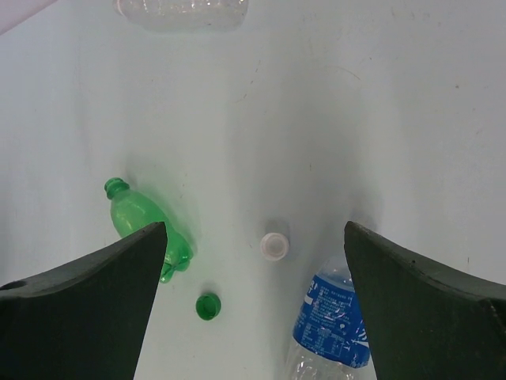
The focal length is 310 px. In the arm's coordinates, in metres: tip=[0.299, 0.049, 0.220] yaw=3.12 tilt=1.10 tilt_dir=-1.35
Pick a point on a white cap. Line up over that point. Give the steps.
White cap: at (274, 245)
Going straight down, the gripper lands at: (336, 234)
Offset right in the picture ≈ -0.068 m
Offset up in the picture ≈ -0.012 m
Picture right, in the arm's axes = (cos(yaw), sin(yaw)) = (cos(3.12), sin(3.12)) = (-1.000, 0.022)
Picture up, in the arm's axes = (-sin(yaw), cos(yaw)) = (-0.022, -1.000)
Move = offset right × picture right + offset up × picture up = -0.068 × (-1.000, 0.022) + (-0.012) × (-0.022, -1.000) = (0.068, 0.011) m
Goal = tip + move = (0.299, 0.049) + (0.068, 0.011) = (0.367, 0.060) m
Distance to move = √(0.068² + 0.011²) = 0.069 m
Lined up before moving (within 0.02 m)? 0.069 ≥ 0.02, so no
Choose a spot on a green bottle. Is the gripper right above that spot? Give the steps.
Green bottle: at (134, 211)
Going straight down, the gripper lands at: (336, 234)
Offset right in the picture ≈ -0.235 m
Offset up in the picture ≈ 0.029 m
Picture right, in the arm's axes = (cos(yaw), sin(yaw)) = (cos(3.12), sin(3.12)) = (-1.000, 0.022)
Picture up, in the arm's axes = (-sin(yaw), cos(yaw)) = (-0.022, -1.000)
Move = offset right × picture right + offset up × picture up = -0.235 × (-1.000, 0.022) + 0.029 × (-0.022, -1.000) = (0.234, -0.034) m
Goal = tip + move = (0.299, 0.049) + (0.234, -0.034) = (0.533, 0.015) m
Distance to move = √(0.234² + (-0.034)²) = 0.236 m
Lined up (within 0.02 m)? 0.236 ≥ 0.02, so no
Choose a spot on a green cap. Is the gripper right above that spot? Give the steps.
Green cap: at (208, 306)
Going straight down, the gripper lands at: (336, 234)
Offset right in the picture ≈ -0.160 m
Offset up in the picture ≈ -0.088 m
Picture right, in the arm's axes = (cos(yaw), sin(yaw)) = (cos(3.12), sin(3.12)) = (-1.000, 0.022)
Picture up, in the arm's axes = (-sin(yaw), cos(yaw)) = (-0.022, -1.000)
Move = offset right × picture right + offset up × picture up = -0.160 × (-1.000, 0.022) + (-0.088) × (-0.022, -1.000) = (0.162, 0.084) m
Goal = tip + move = (0.299, 0.049) + (0.162, 0.084) = (0.461, 0.133) m
Distance to move = √(0.162² + 0.084²) = 0.182 m
Lined up (within 0.02 m)? 0.182 ≥ 0.02, so no
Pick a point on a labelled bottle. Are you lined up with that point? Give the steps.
Labelled bottle: at (160, 16)
Going straight down, the gripper lands at: (336, 234)
Offset right in the picture ≈ -0.232 m
Offset up in the picture ≈ 0.315 m
Picture right, in the arm's axes = (cos(yaw), sin(yaw)) = (cos(3.12), sin(3.12)) = (-1.000, 0.022)
Picture up, in the arm's axes = (-sin(yaw), cos(yaw)) = (-0.022, -1.000)
Move = offset right × picture right + offset up × picture up = -0.232 × (-1.000, 0.022) + 0.315 × (-0.022, -1.000) = (0.225, -0.320) m
Goal = tip + move = (0.299, 0.049) + (0.225, -0.320) = (0.524, -0.271) m
Distance to move = √(0.225² + (-0.320)²) = 0.391 m
Lined up (within 0.02 m)? 0.391 ≥ 0.02, so no
